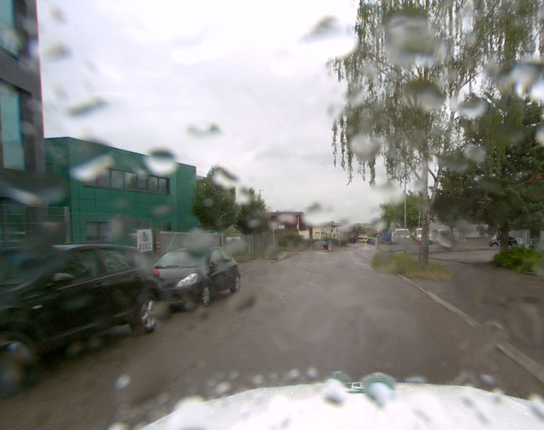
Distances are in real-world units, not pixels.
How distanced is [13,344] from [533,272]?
1330 cm

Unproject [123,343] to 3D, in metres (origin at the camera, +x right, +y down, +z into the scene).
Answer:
(-2.27, 2.05, 6.44)

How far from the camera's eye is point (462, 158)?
13.3 metres

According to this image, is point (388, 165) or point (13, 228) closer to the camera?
point (13, 228)

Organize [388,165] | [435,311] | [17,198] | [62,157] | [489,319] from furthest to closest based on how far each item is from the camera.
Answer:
1. [62,157]
2. [388,165]
3. [17,198]
4. [435,311]
5. [489,319]

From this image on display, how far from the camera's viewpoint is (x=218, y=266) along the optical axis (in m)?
10.0

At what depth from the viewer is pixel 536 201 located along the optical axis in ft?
42.3

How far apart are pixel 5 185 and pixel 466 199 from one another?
1876 cm

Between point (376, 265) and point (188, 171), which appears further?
point (188, 171)

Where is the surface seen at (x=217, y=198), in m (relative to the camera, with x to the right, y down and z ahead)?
(-4.45, -1.40, 35.36)

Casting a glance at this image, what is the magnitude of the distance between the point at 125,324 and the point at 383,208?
177 ft

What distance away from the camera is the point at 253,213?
4566cm

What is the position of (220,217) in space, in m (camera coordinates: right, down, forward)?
(-4.28, 0.33, 35.89)

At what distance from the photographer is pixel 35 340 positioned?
4816 millimetres

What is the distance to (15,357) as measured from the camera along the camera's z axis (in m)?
4.56

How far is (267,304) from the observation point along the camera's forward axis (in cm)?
918

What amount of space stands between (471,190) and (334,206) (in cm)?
3853

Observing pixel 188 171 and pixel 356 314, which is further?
pixel 188 171

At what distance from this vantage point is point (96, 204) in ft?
100

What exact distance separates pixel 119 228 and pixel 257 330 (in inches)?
353

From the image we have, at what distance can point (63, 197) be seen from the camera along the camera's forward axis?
1143 inches

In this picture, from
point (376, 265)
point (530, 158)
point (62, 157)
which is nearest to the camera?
point (530, 158)

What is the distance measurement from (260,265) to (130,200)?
1460 centimetres
